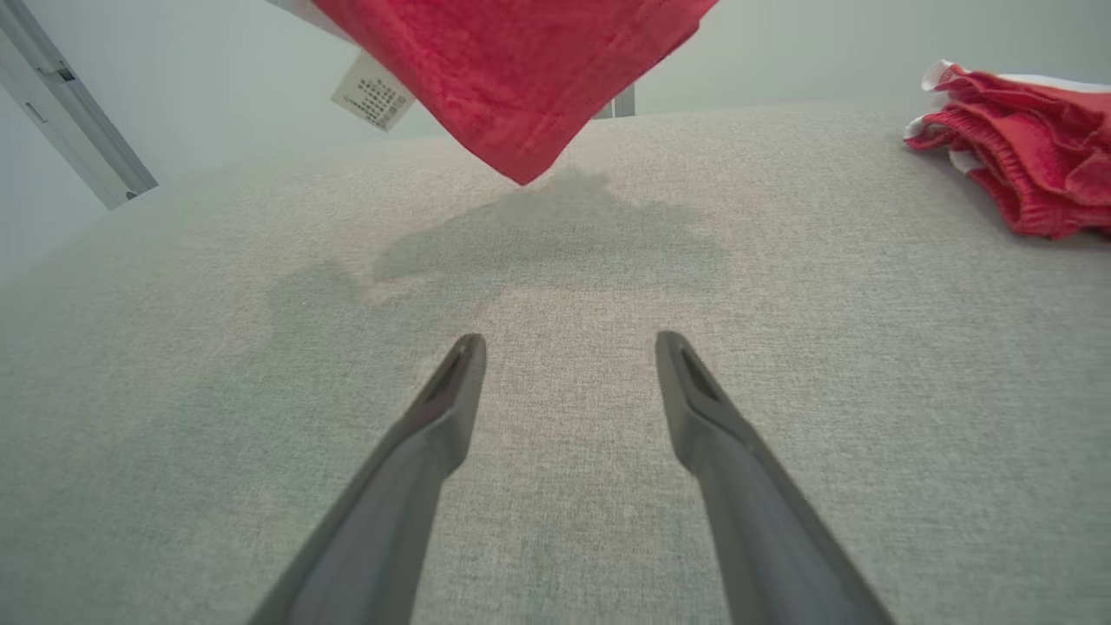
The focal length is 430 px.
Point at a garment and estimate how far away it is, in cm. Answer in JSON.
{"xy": [1024, 131], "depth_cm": 20.2}
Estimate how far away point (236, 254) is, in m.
0.31
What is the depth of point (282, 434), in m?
0.20
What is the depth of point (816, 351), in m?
0.18
